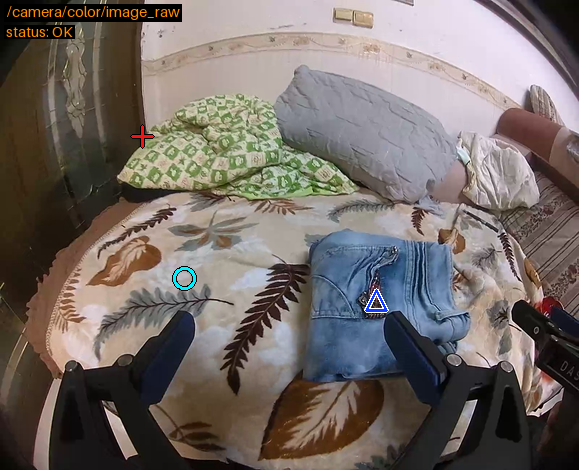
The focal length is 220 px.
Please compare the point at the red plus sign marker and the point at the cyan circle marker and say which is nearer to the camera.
point at the cyan circle marker
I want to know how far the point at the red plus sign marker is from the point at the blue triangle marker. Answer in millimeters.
1279
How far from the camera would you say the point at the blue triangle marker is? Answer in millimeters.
228
